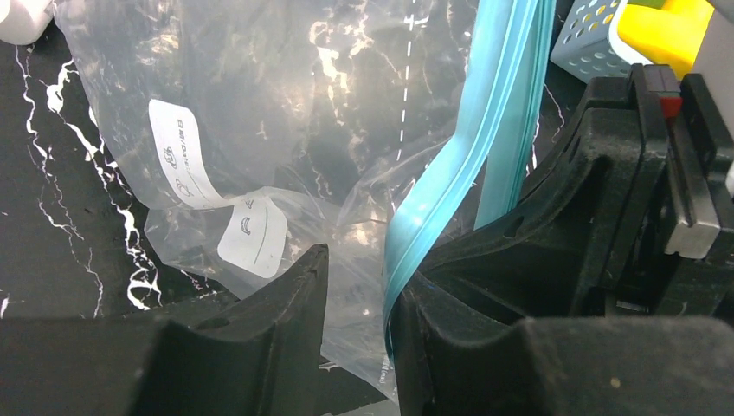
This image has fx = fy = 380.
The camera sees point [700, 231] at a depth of 7 cm.
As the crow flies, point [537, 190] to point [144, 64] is 31 cm.
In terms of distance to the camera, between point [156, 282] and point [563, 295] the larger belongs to point [156, 282].
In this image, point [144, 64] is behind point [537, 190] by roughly 18 cm.
